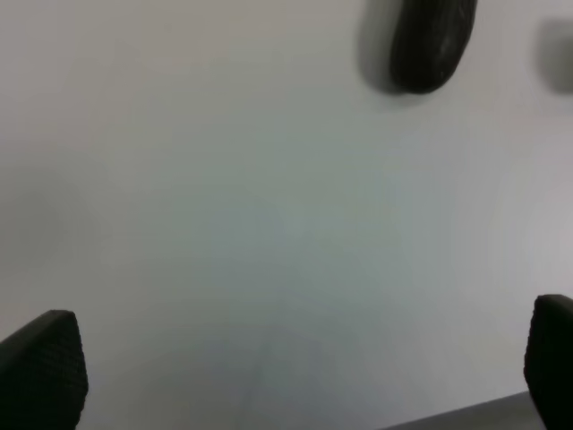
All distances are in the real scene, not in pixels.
Pixel (243, 86) and pixel (190, 190) are 73 millimetres apart.
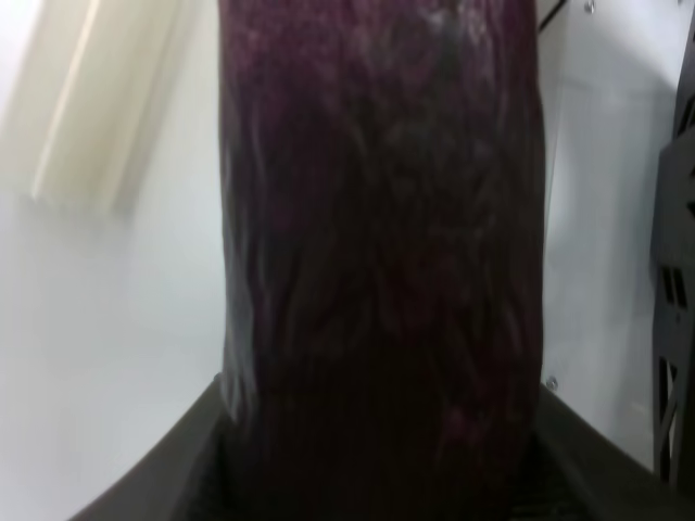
Pixel (236, 500) and pixel (635, 469) are 47 millimetres apart.
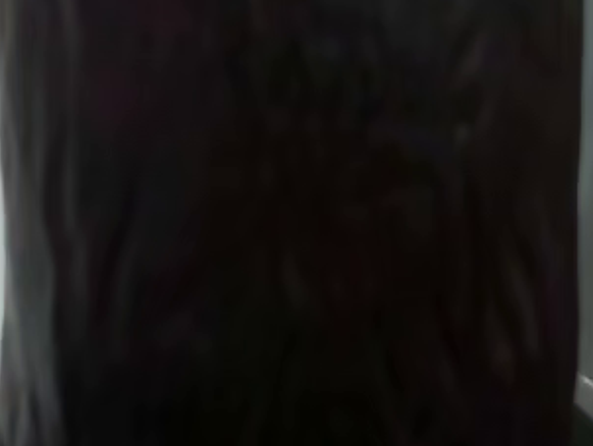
Pixel (165, 179) and pixel (77, 77) are 8 millimetres apart.
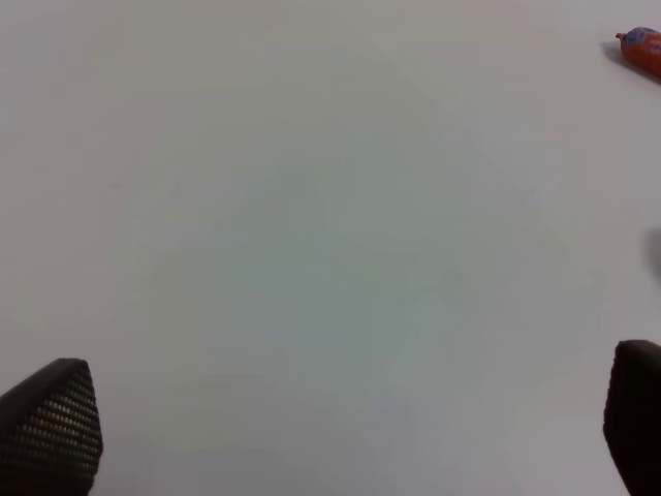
Pixel (571, 276) and pixel (570, 289) are 11 millimetres apart.
